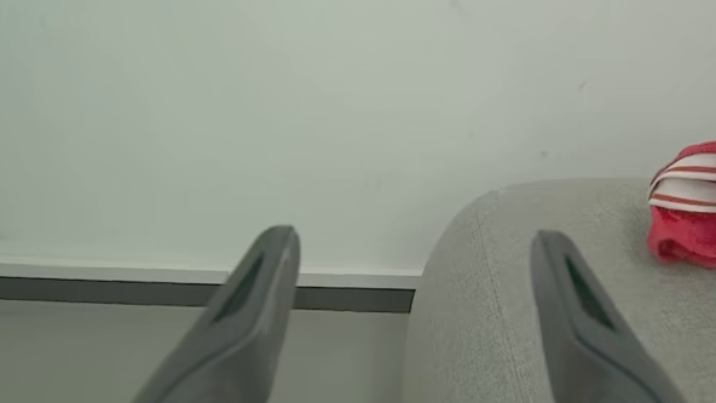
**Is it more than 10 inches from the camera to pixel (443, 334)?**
Yep.

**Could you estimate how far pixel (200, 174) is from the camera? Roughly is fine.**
About 75 centimeters.

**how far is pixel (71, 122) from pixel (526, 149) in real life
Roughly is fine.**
About 54 centimeters.

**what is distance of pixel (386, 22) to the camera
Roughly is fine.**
About 64 centimeters.

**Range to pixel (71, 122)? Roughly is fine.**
About 72 centimeters.

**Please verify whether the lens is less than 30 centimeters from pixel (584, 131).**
Nope.

